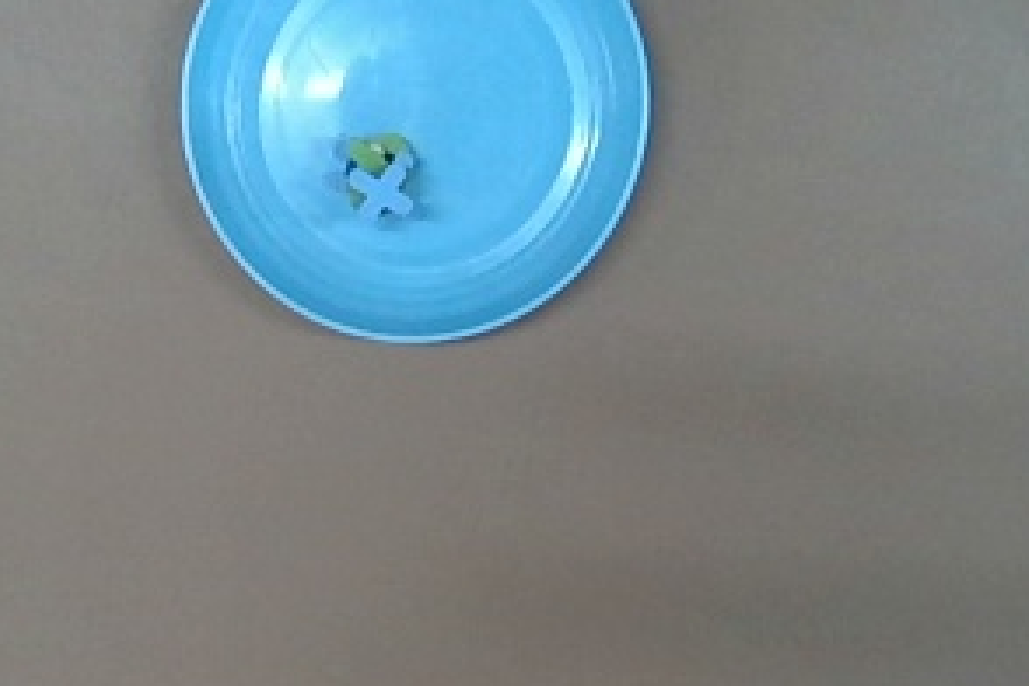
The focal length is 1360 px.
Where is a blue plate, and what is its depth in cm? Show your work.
Position in the image: (414, 99)
Endpoints: (183, 103), (649, 103)
Size in the image = 649 − 183 = 466 px
Physical size ≈ 20.0 cm
Distance from the camera = focal length × physical size ÷ size in the image = 1360 × 20.0 ÷ 466 = 58.4 cm
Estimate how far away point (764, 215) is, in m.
0.611
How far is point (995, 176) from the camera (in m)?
0.605
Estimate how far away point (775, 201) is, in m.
0.609
